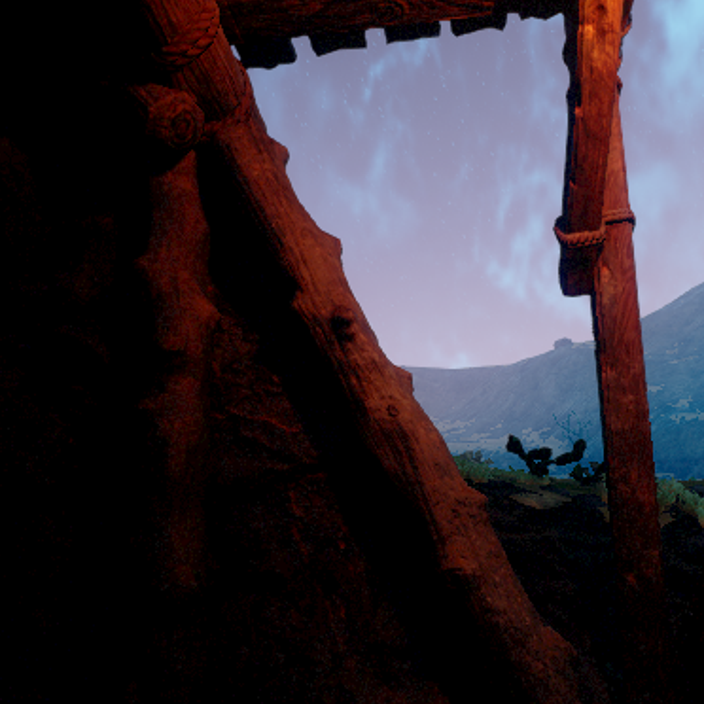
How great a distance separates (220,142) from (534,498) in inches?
151

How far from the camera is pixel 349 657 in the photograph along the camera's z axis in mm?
3032

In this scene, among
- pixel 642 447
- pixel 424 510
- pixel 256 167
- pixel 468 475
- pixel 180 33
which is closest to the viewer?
pixel 424 510

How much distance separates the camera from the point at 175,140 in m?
3.73

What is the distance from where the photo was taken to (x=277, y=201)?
12.3 feet

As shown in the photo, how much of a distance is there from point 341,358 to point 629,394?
1655 mm

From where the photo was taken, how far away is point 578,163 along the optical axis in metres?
3.31

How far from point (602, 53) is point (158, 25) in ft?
7.06

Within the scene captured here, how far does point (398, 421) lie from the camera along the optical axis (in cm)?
321

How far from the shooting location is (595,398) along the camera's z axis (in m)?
70.7

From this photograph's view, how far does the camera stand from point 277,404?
3651 millimetres

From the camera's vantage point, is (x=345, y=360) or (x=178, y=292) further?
(x=178, y=292)

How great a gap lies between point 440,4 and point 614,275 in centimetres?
180

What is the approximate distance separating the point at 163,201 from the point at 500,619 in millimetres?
3058

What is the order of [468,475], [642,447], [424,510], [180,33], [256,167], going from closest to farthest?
[424,510] < [642,447] < [180,33] < [256,167] < [468,475]

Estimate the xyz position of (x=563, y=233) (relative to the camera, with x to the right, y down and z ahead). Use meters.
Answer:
(1.23, -0.66, 3.54)

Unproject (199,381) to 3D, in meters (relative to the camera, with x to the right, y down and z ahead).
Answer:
(-0.85, 0.20, 3.61)

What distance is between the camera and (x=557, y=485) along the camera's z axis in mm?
6120

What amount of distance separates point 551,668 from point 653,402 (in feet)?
221

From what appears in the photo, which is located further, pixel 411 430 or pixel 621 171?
pixel 621 171

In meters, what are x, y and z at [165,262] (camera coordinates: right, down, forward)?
(-1.04, -0.47, 3.79)

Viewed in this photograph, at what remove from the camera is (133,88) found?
11.9 ft

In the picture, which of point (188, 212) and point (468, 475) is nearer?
point (188, 212)
